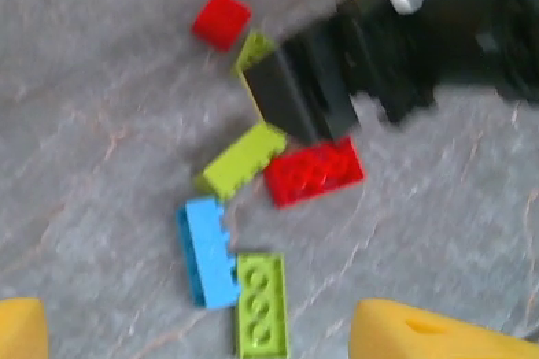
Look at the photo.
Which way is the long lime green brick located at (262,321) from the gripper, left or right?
right
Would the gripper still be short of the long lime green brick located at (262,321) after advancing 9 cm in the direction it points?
yes
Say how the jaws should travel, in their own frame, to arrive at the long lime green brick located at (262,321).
right 4.1 cm, down 18.9 cm, forward 18.4 cm
